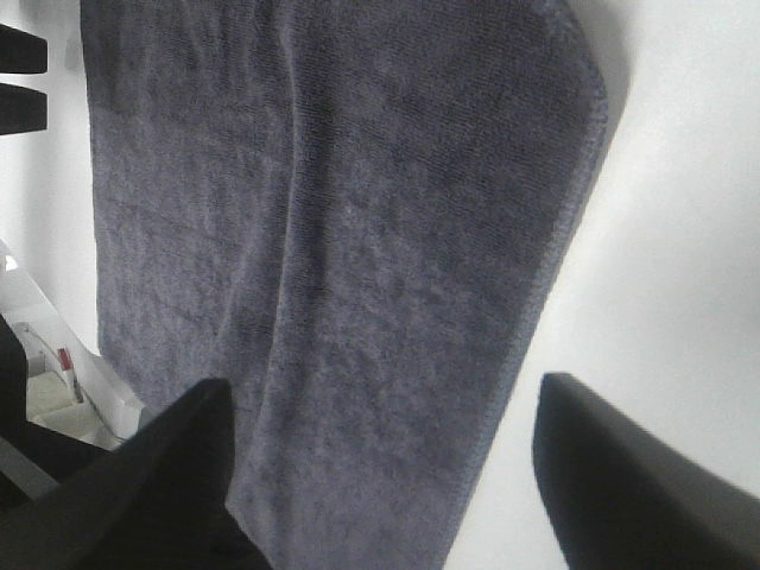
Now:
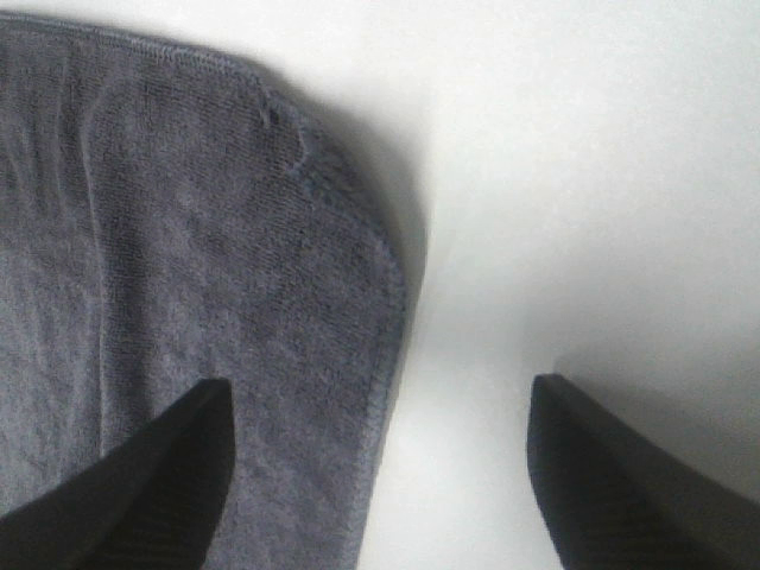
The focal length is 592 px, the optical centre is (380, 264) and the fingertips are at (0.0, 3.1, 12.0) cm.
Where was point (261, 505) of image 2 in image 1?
[432, 326]
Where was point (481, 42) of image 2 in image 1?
out of view
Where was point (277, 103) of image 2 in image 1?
out of view
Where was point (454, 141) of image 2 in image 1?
out of view
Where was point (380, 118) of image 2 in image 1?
out of view
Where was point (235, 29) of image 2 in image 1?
out of view
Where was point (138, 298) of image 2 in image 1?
[325, 158]
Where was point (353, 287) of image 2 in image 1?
[551, 129]
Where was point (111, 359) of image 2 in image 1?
[299, 209]
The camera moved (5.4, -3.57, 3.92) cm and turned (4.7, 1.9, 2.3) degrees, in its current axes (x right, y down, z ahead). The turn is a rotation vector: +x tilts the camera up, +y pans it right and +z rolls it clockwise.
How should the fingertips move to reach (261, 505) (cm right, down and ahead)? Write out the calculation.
Match in image 1: (432, 326)
Lens distortion: small
Without the rotation = (432, 326) rotated by (-4.7, -1.9, -2.3) degrees = (416, 374)
Disparity in x = 416 − 261 = 155 px
Pixels from centre = 416 − 380 = 36 px
Depth = (focal length × move right − pixels from centre × move ahead) / disparity = (592 × 5.4 − 36 × 3.92) / 155 = (3196.8 − 141.12) / 155 = 3055.68 / 155 = 19.7 cm
Right of the camera = (x − centre x) × depth / focal length = (261 − 380) × 19.7 / 592 = -4.0 cm
Down from the camera = (y − centre y) × depth / focal length = (505 − 264) × 19.7 / 592 = 8.0 cm
From the fingertips = (right, down, depth) − fingertips = (-4.0, 8.0, 19.7) − (0.0, 3.1, 12.0) = (-4.0, 4.9, 7.7) cm
Between the fingers? no
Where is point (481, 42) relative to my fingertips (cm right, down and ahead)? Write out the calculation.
Match in image 1: out of view, so can't triangulate
Depth by eye ≈ 12.6 cm
Right of the camera = (x − centre x) × depth / focal length = (481 − 380) × 12.6 / 592 = 2.1 cm
Down from the camera = (y − centre y) × depth / focal length = (42 − 264) × 12.6 / 592 = -4.7 cm
From the fingertips = (right, down, depth) − fingertips = (2.1, -4.7, 12.6) − (0.0, 3.1, 12.0) = (2.1, -7.8, 0.6) cm
Between the fingers? no
